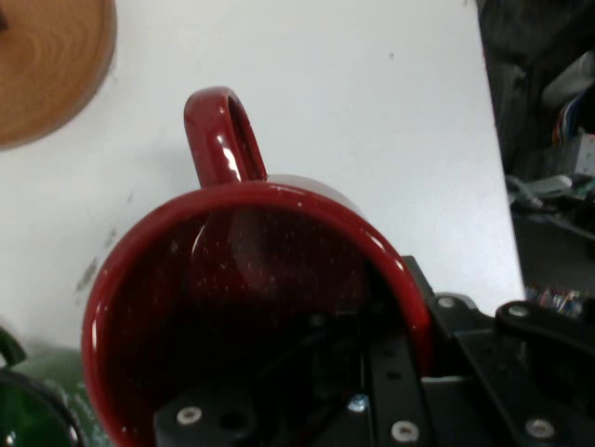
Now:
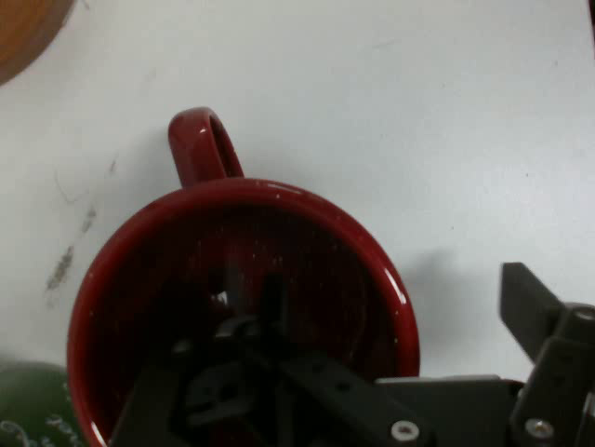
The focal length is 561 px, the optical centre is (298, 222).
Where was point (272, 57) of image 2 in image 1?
[253, 118]
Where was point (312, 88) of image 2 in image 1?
[283, 141]
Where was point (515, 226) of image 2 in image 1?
[433, 247]
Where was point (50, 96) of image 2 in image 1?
[85, 144]
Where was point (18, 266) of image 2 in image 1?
[54, 273]
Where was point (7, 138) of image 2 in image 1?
[50, 175]
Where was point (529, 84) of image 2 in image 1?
[443, 142]
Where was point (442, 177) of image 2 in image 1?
[379, 209]
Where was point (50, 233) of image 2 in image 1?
[80, 247]
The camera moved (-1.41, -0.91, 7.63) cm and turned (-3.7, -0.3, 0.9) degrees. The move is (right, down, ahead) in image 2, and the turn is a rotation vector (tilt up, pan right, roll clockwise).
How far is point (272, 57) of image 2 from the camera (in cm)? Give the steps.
In image 1: (253, 118)
Lens distortion: small
Without the rotation = (253, 118) rotated by (3.7, 0.3, -0.9) degrees = (253, 81)
Parallax in y = 81 − 57 = 24 px
Pixels from centre = 81 − 222 = -141 px
Depth = (focal length × move down − pixels from centre × move ahead) ÷ parallax = (561 × (-0.91) − (-141) × 7.63) ÷ 24 = (-510.51 − (-1075.83)) ÷ 24 = 565.32 ÷ 24 = 23.6 cm
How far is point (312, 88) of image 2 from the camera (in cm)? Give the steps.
In image 1: (283, 141)
Lens distortion: small
Without the rotation = (283, 141) rotated by (3.7, 0.3, -0.9) degrees = (284, 104)
Parallax in x = 284 − 312 = -28 px
Pixels from centre = 284 − 298 = -14 px
Depth = (focal length × move right − pixels from centre × move ahead) ÷ parallax = (561 × (-1.41) − (-14) × 7.63) ÷ (-28) = (-791.01 − (-106.82)) ÷ (-28) = -684.19 ÷ (-28) = 24.4 cm
